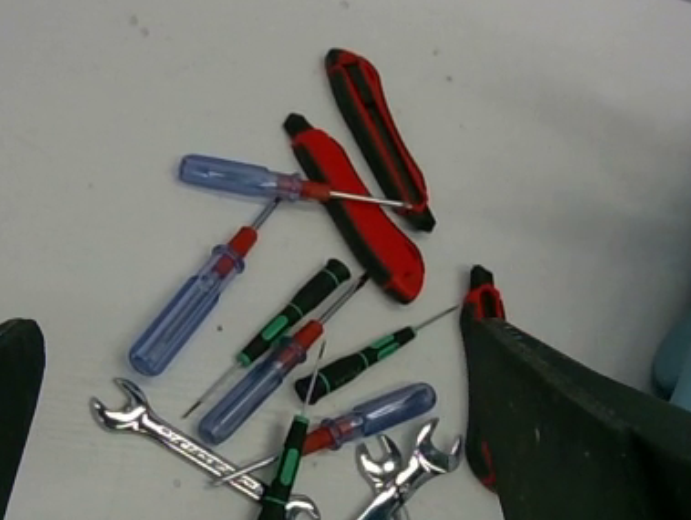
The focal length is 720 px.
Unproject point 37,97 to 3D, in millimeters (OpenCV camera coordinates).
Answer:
(-197, -104, 439)

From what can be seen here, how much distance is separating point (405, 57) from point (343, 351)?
266 millimetres

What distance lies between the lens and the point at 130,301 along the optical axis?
41.7 cm

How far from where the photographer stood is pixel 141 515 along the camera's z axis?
37.8 cm

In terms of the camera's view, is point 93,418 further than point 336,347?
No

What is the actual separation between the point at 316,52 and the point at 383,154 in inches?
4.07

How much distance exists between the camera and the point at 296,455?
40.8 centimetres

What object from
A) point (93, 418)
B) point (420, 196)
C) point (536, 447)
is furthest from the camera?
point (420, 196)

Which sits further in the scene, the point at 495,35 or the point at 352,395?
the point at 495,35

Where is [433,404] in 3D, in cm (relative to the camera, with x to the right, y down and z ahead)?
(5.6, 9.3, 46.9)

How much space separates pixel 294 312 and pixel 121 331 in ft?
0.355

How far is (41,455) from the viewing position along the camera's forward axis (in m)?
0.366

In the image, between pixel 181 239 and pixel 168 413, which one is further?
pixel 181 239

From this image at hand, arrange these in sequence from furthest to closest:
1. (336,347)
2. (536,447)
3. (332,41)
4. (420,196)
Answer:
(332,41), (420,196), (336,347), (536,447)

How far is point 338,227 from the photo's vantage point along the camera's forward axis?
0.503 metres

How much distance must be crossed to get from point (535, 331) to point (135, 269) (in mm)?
299

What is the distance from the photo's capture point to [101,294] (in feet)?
1.350

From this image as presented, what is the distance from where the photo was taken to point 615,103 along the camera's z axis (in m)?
0.698

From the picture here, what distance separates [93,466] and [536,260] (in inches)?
14.42

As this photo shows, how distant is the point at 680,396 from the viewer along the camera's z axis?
468mm

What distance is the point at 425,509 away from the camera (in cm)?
45.4

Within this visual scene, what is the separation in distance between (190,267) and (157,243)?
1.00 inches

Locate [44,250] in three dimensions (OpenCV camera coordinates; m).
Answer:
(-0.177, -0.005, 0.406)
